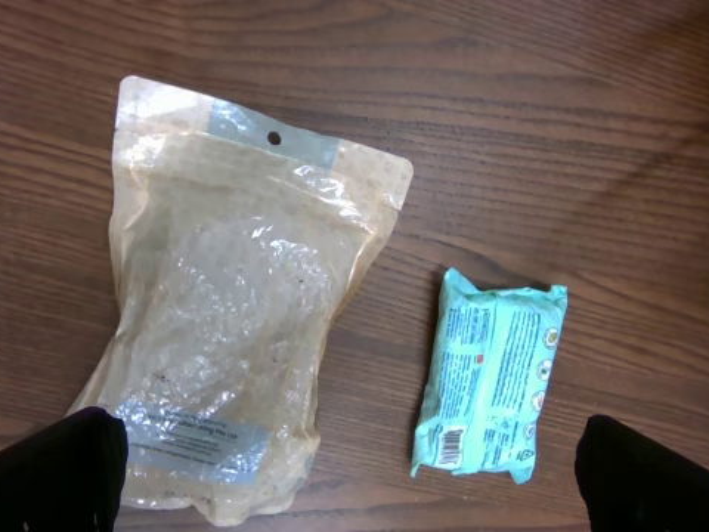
- Suppose the frame gets spun around a half turn. Would the teal packet at (499,324) then be to the left or right of the tan pouch?
= left
- With pixel rows counted downward from the top edge, which has the smaller row number, the teal packet at (499,324) or the tan pouch?
= the tan pouch
- Suppose a robot labels objects in order along a horizontal pass, and the tan pouch gets a later label than the teal packet at (499,324). Did it start at the left or right?
= right
